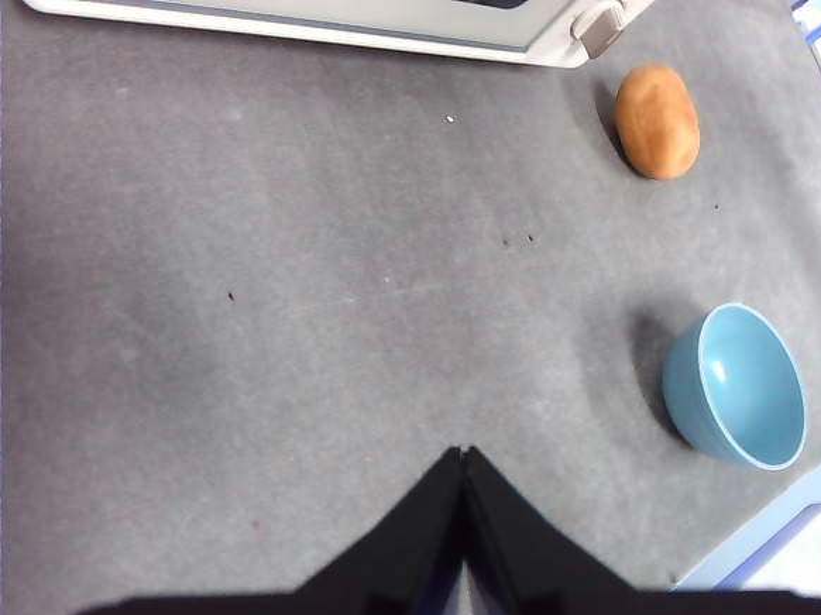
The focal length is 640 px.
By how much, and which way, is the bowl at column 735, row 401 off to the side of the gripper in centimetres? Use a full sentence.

The arm's lateral step to align the jaws with the bowl is 21.5 cm to the right.

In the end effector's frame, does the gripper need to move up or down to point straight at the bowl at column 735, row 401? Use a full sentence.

For pointing at the bowl at column 735, row 401, the required vertical shift in the gripper's own frame is down.

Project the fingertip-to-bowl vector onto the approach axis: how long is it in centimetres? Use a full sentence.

In the gripper's forward direction, the gap from the tips to the bowl measures 35.4 cm.

